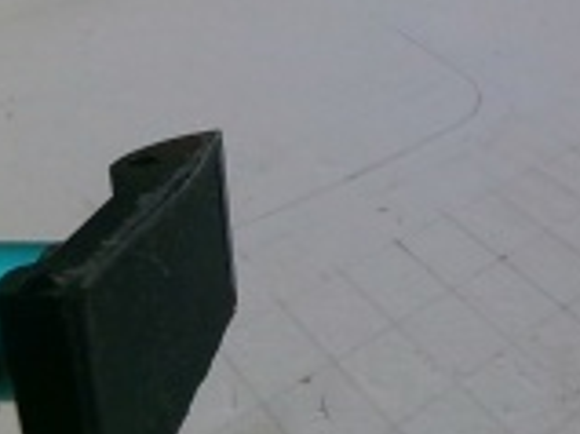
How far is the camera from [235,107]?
0.938 ft

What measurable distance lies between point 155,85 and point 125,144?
0.122 ft

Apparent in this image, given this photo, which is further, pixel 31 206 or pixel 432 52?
pixel 432 52

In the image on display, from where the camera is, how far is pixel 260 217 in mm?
240

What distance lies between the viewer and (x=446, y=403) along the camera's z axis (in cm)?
18.6

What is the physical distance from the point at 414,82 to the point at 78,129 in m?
0.119

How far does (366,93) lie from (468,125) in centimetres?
4.2

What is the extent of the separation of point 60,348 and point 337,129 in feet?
0.692

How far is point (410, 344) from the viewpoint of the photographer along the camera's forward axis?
0.200 m

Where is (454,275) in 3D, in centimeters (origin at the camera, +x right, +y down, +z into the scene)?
(4.6, 1.6, 21.7)

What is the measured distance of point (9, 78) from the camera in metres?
0.304

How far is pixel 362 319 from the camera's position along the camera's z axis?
20.7cm

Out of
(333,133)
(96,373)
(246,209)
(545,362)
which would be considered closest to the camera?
(96,373)

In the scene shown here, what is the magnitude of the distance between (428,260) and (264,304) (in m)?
0.047

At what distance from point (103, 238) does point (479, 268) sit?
0.519 feet

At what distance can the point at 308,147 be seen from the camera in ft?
0.870

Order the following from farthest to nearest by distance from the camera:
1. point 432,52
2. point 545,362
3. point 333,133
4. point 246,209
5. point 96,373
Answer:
point 432,52, point 333,133, point 246,209, point 545,362, point 96,373

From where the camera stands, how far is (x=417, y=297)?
212 mm

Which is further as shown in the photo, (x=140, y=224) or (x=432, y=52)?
(x=432, y=52)

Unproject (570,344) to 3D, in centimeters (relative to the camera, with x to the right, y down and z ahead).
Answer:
(7.2, 3.3, 19.6)

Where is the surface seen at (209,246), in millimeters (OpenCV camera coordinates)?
(-9, 3, 96)

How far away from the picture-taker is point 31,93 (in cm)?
29.7

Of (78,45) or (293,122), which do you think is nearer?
(293,122)
